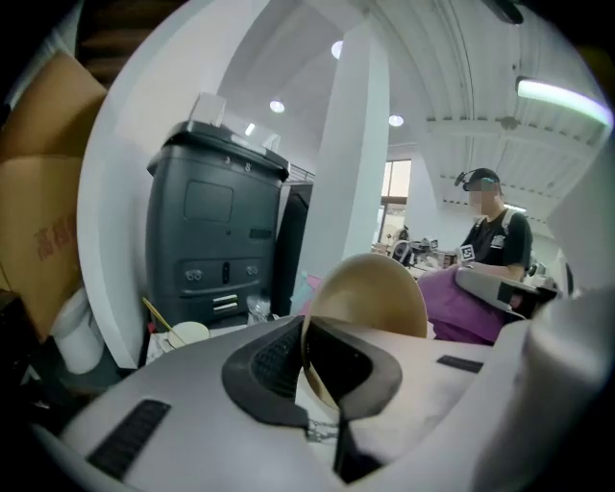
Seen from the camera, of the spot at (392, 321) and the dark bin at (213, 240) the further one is the dark bin at (213, 240).
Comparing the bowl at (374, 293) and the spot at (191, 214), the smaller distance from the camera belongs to the bowl at (374, 293).
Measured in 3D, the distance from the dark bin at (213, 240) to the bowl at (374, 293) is 51.0 cm.
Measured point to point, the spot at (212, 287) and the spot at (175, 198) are 33.6 cm apart.
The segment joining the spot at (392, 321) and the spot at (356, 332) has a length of 8.4 cm.
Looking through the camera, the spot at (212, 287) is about 48.0 cm away.
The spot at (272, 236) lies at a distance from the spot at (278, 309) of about 55.0 cm.
